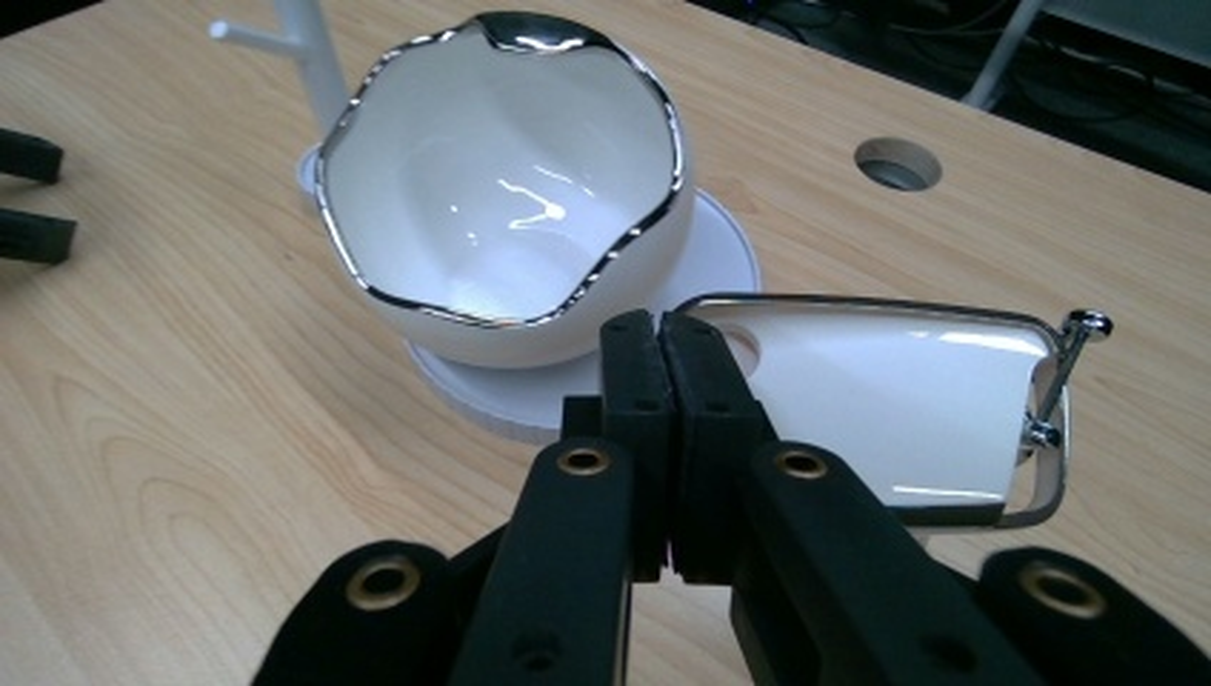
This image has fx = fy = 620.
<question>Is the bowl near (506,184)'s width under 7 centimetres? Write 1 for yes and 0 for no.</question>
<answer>0</answer>
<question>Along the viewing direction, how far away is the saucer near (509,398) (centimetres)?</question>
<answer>24.9 centimetres</answer>
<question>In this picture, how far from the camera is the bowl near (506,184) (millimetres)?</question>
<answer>277 millimetres</answer>
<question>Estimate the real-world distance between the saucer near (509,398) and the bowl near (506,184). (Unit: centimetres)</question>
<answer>9.8 centimetres</answer>
